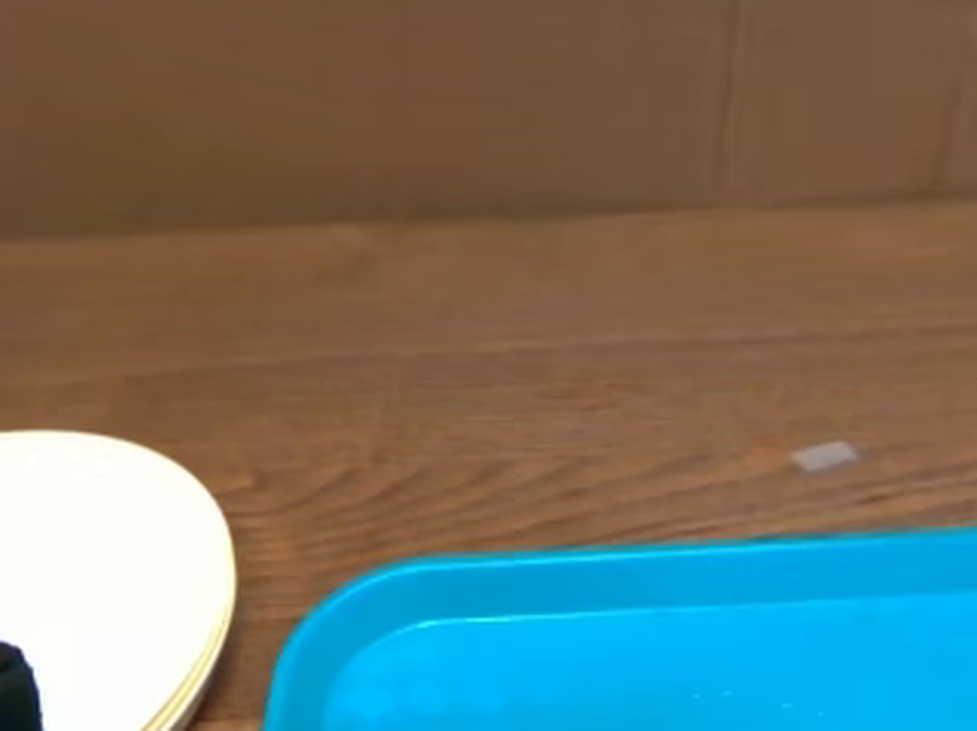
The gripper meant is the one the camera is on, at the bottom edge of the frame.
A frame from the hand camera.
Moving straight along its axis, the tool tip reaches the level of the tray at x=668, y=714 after 0.142 m.
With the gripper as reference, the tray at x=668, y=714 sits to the right.
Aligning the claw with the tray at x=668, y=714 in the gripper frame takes 0.044 m to the right and 0.151 m down.
